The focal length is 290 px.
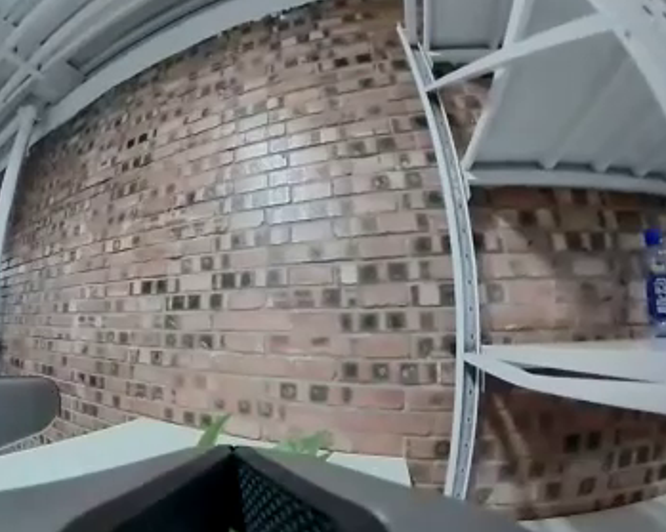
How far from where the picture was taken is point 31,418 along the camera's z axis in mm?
60

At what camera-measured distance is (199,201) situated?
875mm

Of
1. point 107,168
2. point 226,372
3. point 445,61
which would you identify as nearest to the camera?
point 226,372

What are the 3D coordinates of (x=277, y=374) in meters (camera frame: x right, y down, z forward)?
(-0.135, 0.285, 0.714)

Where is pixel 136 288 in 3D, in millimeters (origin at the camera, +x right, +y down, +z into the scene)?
(-674, 69, 841)

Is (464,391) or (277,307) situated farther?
(277,307)

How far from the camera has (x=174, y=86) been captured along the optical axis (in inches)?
41.01

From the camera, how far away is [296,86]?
0.921 metres

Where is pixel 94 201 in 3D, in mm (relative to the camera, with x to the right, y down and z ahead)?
(-1025, -328, 983)

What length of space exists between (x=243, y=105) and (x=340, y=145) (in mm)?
406

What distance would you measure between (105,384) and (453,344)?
1.132 m

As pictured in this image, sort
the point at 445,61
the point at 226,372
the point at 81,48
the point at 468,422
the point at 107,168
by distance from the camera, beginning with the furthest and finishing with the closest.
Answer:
the point at 81,48
the point at 107,168
the point at 445,61
the point at 226,372
the point at 468,422

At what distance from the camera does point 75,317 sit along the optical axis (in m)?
0.863

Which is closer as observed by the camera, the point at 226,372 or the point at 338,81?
the point at 226,372

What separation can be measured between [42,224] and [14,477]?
4.707ft

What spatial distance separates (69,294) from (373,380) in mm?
1254

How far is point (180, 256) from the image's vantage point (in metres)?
0.841

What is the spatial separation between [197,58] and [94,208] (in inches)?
32.70

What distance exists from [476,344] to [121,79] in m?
1.936

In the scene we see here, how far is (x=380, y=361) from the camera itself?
69.2cm

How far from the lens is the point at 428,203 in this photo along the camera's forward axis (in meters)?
0.767

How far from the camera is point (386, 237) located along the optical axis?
2.499 ft

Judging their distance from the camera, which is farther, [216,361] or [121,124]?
[121,124]
